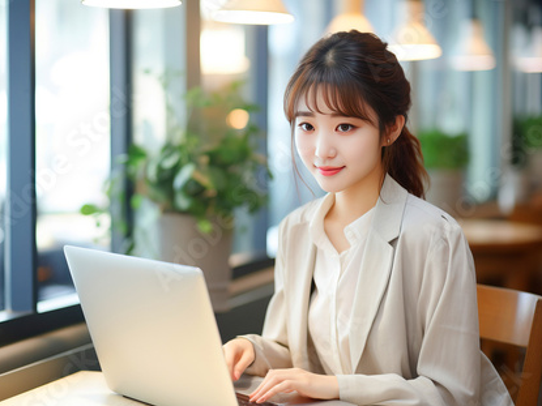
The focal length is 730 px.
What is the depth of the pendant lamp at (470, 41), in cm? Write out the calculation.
Edges: (472, 18), (472, 71)
Physical size ~ 33.0 cm
Size in the image = 71 - 18 = 53 px
Distance from the camera = focal length * physical size / size in the image = 730 * 33.0 / 53 = 454.5 cm
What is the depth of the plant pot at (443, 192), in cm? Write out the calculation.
Edges: (453, 169), (453, 216)
Physical size ~ 32.7 cm
Size in the image = 216 - 169 = 47 px
Distance from the camera = focal length * physical size / size in the image = 730 * 32.7 / 47 = 507.9 cm
